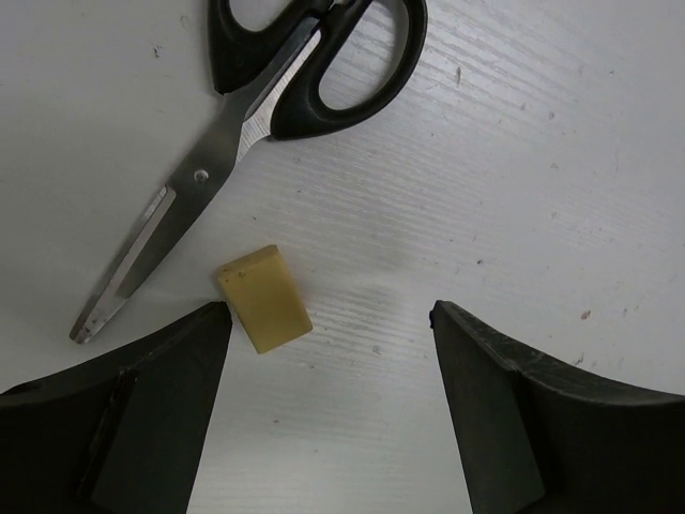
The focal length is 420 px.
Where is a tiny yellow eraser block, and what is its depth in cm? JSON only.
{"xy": [258, 284], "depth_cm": 14.2}
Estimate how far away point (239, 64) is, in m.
0.12
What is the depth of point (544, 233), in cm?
17.8
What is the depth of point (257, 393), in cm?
16.7
